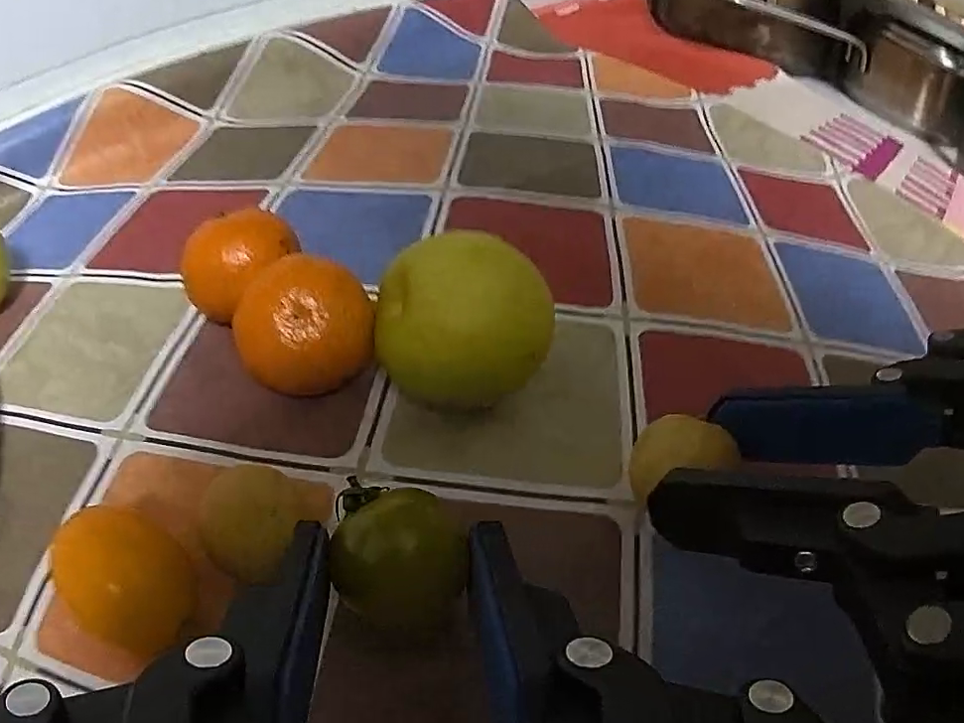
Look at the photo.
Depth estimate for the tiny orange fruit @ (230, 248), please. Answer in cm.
18.5 centimetres

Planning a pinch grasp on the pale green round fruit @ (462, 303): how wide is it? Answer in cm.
4.8 centimetres

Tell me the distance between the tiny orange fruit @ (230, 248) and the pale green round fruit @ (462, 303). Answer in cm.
8.0 centimetres

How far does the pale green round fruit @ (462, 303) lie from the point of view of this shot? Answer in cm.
15.0 centimetres

